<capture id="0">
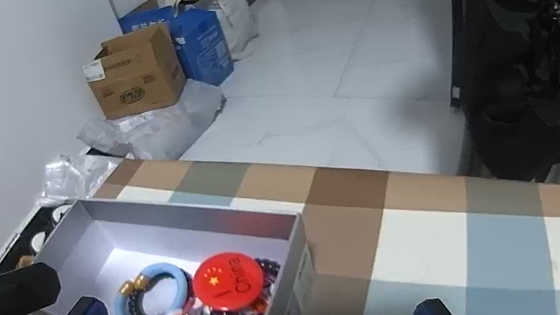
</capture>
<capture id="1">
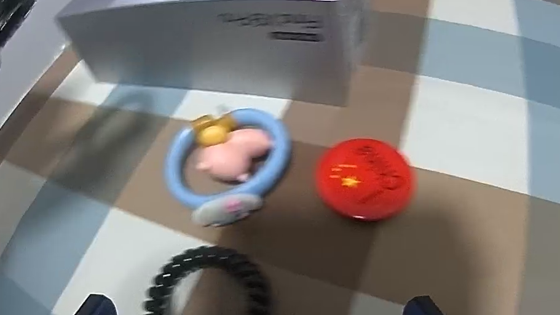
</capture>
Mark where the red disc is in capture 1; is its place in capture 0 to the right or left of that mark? left
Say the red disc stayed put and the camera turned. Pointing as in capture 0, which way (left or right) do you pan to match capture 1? left
